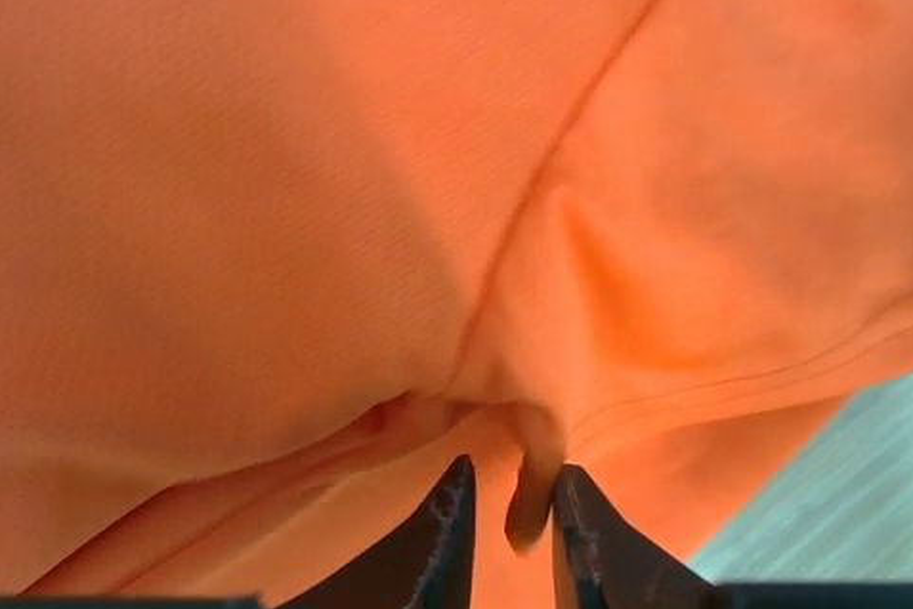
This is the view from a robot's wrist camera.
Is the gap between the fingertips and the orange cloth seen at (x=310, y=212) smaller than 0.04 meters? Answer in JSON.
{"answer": false}

